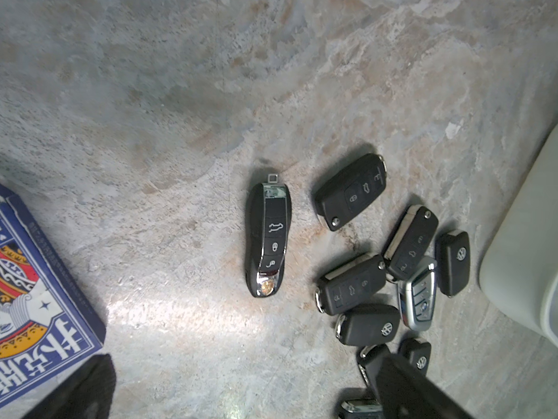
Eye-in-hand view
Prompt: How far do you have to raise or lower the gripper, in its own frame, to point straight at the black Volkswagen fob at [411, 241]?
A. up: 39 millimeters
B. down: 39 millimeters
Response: B

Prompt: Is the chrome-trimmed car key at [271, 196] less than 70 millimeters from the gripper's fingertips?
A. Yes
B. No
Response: B

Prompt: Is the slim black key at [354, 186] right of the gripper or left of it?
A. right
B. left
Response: A

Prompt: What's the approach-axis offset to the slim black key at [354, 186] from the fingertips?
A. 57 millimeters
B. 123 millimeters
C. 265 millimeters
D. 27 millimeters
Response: B

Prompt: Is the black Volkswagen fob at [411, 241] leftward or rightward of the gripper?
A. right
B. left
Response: A

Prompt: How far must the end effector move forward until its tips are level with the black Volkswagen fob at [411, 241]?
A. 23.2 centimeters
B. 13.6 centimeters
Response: B

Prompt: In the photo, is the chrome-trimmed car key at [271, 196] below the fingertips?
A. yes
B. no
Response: B

